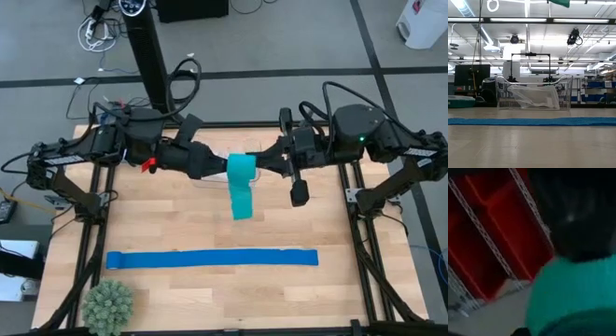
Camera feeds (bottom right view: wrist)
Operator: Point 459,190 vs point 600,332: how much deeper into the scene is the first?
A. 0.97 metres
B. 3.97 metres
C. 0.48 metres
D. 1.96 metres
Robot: D
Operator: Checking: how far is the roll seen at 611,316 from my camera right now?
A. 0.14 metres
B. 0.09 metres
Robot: B
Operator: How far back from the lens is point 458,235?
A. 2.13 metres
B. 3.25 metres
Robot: A
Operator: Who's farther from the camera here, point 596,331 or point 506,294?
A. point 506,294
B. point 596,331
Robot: A
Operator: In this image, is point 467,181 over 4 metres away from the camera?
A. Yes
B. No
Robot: B
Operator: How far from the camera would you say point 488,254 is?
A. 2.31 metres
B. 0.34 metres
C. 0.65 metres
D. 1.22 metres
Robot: A
